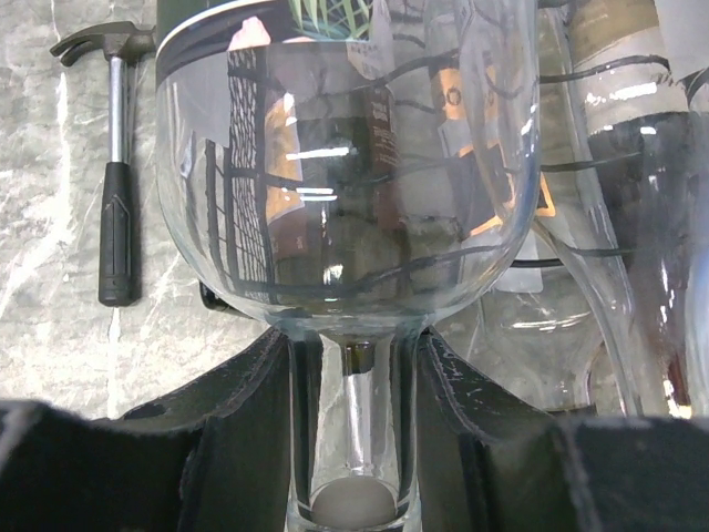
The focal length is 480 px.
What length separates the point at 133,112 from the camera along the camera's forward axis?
0.29 metres

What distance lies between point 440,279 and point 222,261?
0.05 metres

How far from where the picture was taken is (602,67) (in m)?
0.19

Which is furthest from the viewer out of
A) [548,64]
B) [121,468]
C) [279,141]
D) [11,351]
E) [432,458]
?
[11,351]

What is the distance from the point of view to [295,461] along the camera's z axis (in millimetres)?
126

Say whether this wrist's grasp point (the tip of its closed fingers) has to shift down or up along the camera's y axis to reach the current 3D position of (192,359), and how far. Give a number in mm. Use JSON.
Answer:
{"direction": "down", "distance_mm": 35}

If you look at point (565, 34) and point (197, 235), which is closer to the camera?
point (197, 235)

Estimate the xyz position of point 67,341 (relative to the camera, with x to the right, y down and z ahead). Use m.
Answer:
(-0.160, 0.042, 0.273)

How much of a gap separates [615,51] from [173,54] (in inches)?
6.87

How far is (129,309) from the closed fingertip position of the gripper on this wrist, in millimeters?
183

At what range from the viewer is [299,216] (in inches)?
4.41

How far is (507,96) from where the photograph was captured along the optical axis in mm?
120

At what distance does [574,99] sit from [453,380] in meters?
0.16

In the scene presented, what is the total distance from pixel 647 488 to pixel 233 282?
10.1 centimetres

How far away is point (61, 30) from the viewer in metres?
0.30

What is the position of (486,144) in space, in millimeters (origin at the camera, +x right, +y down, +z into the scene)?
(33, -30, 118)

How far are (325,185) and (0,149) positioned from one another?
26.9 centimetres

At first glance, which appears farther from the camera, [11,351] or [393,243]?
[11,351]

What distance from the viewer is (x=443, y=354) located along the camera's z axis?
0.354 ft

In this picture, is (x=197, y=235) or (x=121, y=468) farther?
(x=197, y=235)

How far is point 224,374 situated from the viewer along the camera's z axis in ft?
0.32

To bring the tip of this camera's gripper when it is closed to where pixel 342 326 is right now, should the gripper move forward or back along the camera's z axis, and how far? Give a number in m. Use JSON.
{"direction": "back", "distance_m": 0.029}

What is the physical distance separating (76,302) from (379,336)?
0.731 feet

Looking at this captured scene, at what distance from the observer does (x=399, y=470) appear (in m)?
0.13

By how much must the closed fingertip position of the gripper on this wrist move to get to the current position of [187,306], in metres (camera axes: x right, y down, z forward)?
(-0.098, 0.005, 0.132)

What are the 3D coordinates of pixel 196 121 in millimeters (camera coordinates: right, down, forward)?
(-37, -34, 115)

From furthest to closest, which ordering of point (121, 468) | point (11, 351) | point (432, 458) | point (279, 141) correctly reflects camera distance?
point (11, 351) > point (279, 141) > point (432, 458) > point (121, 468)
